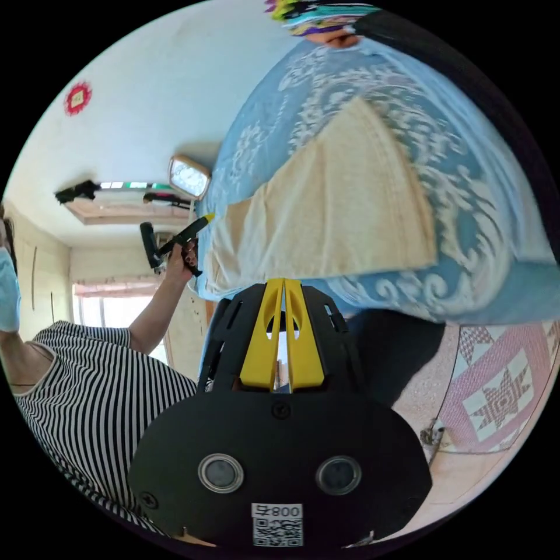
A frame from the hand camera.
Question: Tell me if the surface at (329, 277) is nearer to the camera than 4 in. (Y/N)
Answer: N.

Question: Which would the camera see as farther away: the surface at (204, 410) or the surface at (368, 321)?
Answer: The surface at (368, 321), by depth.

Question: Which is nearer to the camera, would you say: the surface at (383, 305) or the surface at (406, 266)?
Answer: The surface at (406, 266).

